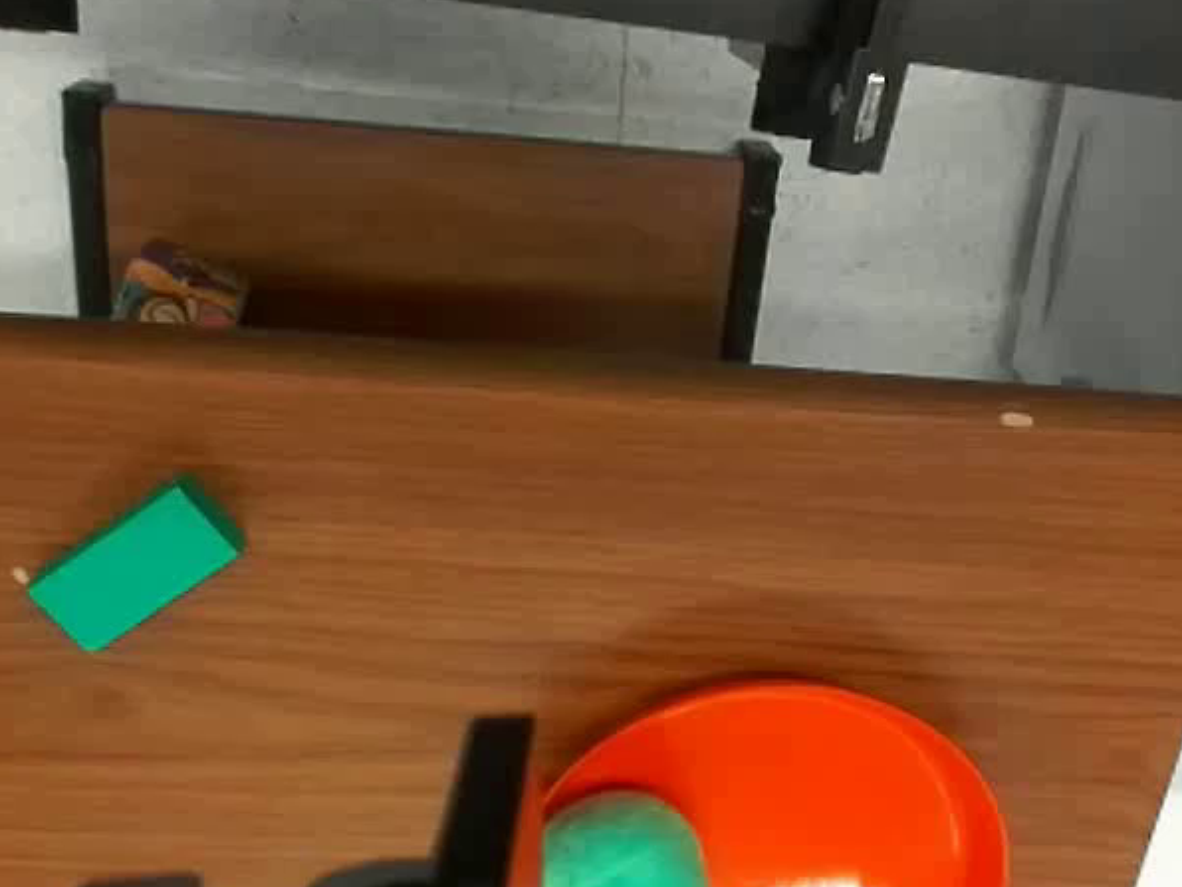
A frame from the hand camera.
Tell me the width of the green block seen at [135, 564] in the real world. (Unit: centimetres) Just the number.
2.9
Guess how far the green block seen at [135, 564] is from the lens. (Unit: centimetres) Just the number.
44.1
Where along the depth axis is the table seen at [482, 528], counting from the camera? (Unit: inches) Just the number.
18.3
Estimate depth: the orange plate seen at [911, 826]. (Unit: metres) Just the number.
0.533
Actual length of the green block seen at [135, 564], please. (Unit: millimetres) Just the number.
66
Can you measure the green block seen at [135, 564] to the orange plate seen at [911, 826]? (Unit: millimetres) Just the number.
281
